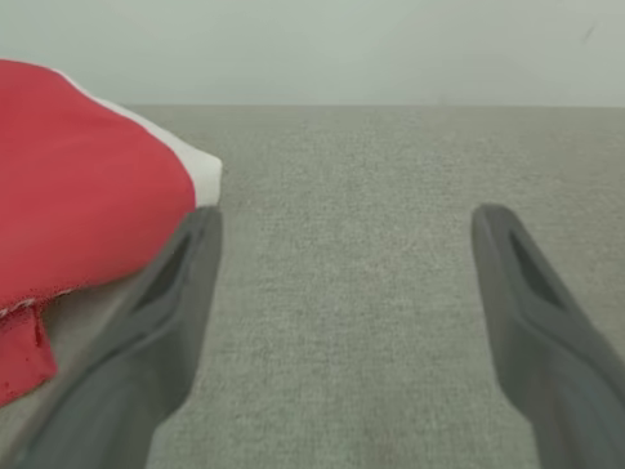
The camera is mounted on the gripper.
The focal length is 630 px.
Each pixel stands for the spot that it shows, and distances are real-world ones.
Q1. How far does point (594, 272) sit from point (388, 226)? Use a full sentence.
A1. The Euclidean distance from point (388, 226) to point (594, 272) measures 8.1 centimetres.

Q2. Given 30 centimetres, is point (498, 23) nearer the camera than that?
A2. No.

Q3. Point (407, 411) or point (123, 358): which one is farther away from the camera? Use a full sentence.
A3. Comparing point (407, 411) with point (123, 358), the object at greater depth is point (407, 411).

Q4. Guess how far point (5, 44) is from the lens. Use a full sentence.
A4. Measured from the camera, point (5, 44) is 51.4 centimetres away.

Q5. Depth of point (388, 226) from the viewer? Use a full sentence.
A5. From the lens, point (388, 226) is about 25.6 centimetres away.

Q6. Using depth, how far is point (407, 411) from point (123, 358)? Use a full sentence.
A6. A string stretched from point (407, 411) to point (123, 358) would measure 12.3 centimetres.

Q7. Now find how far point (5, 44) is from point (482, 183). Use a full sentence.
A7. The Euclidean distance from point (482, 183) to point (5, 44) measures 42.5 centimetres.

